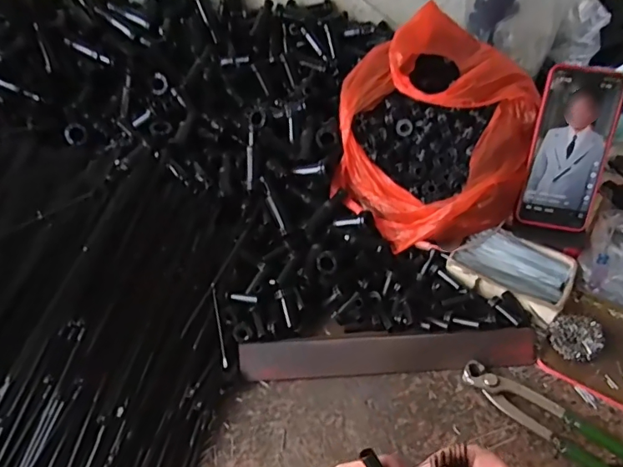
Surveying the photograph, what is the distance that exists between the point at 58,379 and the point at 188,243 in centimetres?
16.4

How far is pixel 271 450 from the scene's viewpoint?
15.98 inches

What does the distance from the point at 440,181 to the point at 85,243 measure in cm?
36.3

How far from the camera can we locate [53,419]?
38.2 centimetres

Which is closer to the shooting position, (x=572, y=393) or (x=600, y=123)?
(x=572, y=393)

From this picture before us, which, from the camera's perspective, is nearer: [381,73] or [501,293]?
[501,293]

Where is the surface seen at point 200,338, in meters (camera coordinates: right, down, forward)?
(-0.100, 0.097, 0.444)

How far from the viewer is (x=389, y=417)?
0.422 m

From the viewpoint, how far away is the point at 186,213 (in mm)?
516

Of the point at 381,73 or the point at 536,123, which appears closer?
the point at 536,123

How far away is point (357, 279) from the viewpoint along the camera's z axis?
1.690ft

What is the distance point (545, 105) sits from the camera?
0.499 metres

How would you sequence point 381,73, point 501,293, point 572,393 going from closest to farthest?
point 572,393
point 501,293
point 381,73

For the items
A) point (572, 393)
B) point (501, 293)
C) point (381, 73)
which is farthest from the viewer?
point (381, 73)

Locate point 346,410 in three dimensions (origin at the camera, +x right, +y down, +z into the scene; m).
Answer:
(0.033, 0.165, 0.430)

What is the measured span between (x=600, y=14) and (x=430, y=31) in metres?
0.284

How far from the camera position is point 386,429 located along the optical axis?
41.5cm

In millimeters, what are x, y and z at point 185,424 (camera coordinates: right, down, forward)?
(-105, 163, 409)

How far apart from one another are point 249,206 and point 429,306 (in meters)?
0.221

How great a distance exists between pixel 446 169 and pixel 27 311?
424 millimetres

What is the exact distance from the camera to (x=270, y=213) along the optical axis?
535 mm

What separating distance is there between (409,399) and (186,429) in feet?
0.655

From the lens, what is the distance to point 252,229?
0.526 metres
